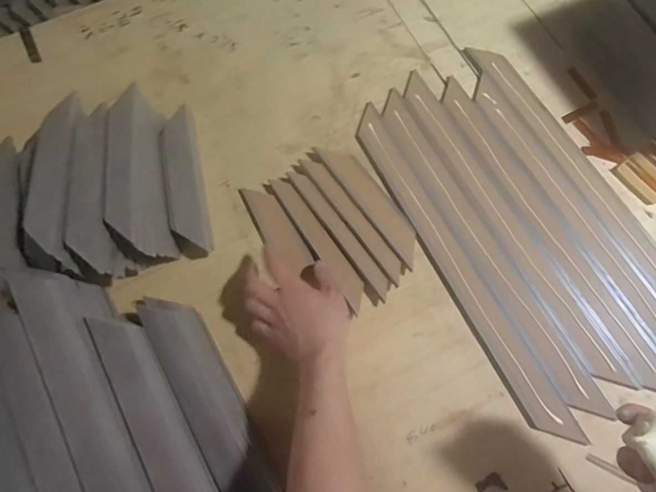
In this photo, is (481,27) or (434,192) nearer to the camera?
(434,192)

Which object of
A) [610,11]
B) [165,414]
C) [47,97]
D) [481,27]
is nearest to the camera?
[165,414]

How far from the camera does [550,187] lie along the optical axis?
0.57 m

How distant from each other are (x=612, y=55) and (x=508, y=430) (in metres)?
0.54

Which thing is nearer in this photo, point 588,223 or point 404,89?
point 588,223

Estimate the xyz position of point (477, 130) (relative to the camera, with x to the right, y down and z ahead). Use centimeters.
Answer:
(22.6, -17.6, 60.6)

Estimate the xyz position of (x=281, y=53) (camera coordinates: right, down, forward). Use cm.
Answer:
(-7.3, -31.9, 68.0)

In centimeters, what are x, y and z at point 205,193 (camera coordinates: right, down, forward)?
(-17.7, -8.2, 64.5)

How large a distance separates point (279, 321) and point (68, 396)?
0.23m

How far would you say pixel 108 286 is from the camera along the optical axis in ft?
2.02

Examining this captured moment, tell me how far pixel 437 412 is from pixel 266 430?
20.7 cm

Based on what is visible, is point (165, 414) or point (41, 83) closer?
point (165, 414)

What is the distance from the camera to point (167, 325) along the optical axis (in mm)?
539

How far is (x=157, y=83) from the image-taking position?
2.322 ft

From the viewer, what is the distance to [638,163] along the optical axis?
561 millimetres

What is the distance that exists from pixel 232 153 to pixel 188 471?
413 millimetres

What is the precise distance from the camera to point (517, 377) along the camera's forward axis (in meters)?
0.51

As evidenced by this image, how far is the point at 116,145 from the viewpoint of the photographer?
57.2cm

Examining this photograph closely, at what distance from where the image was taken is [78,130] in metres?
0.59

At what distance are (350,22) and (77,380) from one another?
2.041 feet

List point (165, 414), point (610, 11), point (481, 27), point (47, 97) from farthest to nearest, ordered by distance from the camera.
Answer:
point (47, 97) → point (481, 27) → point (610, 11) → point (165, 414)

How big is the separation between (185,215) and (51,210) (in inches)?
6.08

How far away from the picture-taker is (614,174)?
0.57 m
